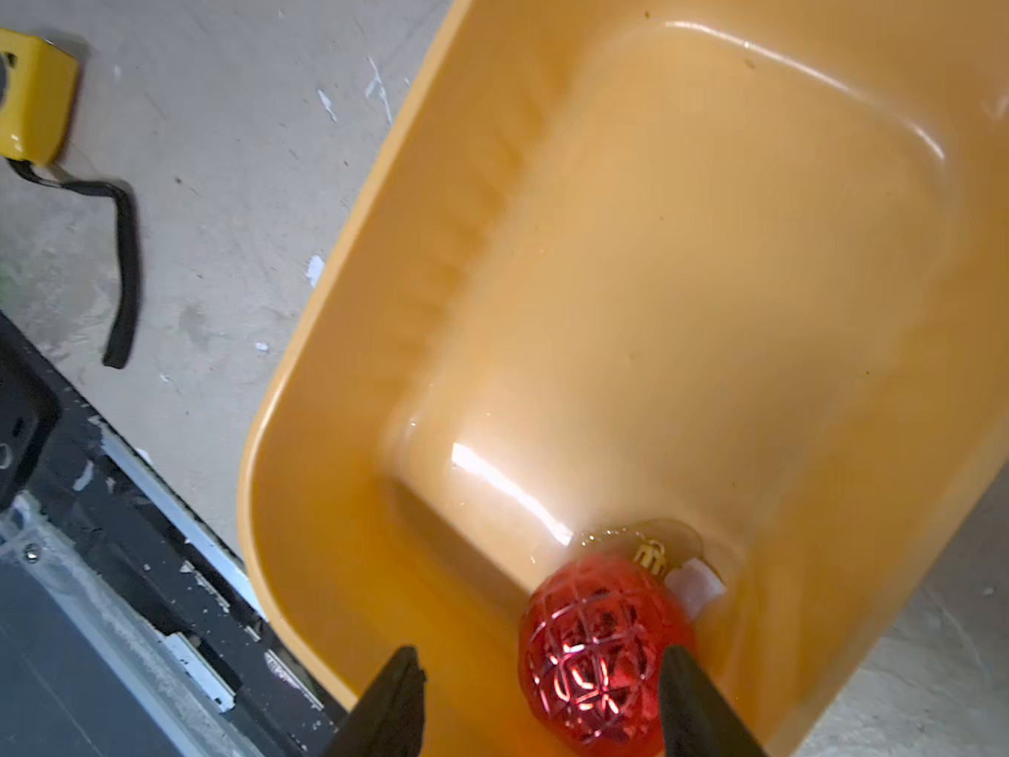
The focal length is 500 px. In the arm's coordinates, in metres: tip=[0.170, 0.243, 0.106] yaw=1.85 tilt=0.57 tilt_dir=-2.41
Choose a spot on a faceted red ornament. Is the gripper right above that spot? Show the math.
Faceted red ornament: pixel (603, 620)
Where the gripper would land: (591, 584)
Error right in the image ~ 0.004 m
Error up in the image ~ -0.007 m
Image right, in the arm's axes = (cos(yaw), sin(yaw)) = (cos(1.85), sin(1.85)) = (-0.276, 0.961)
Image up, in the arm's axes = (-sin(yaw), cos(yaw)) = (-0.961, -0.276)
Move = error right * image right + error up * image up = 0.004 * (-0.276, 0.961) + (-0.007) * (-0.961, -0.276) = (0.006, 0.006) m
New position = tip + move = (0.170, 0.243) + (0.006, 0.006) = (0.176, 0.249) m
Length of the move = sqrt(0.006**2 + 0.006**2) = 0.008 m
Lined up (within 0.02 m)? 0.008 < 0.02, so yes
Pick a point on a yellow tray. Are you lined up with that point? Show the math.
Yellow tray: pixel (772, 200)
Where the gripper would land: (591, 584)
Error right in the image ~ 0.056 m
Error up in the image ~ 0.115 m
Image right, in the arm's axes = (cos(yaw), sin(yaw)) = (cos(1.85), sin(1.85)) = (-0.276, 0.961)
Image up, in the arm's axes = (-sin(yaw), cos(yaw)) = (-0.961, -0.276)
Move = error right * image right + error up * image up = 0.056 * (-0.276, 0.961) + 0.115 * (-0.961, -0.276) = (-0.126, 0.022) m
New position = tip + move = (0.170, 0.243) + (-0.126, 0.022) = (0.044, 0.265) m
Length of the move = sqrt((-0.126)**2 + 0.022**2) = 0.128 m
Lined up (within 0.02 m)? 0.128 >= 0.02, so no
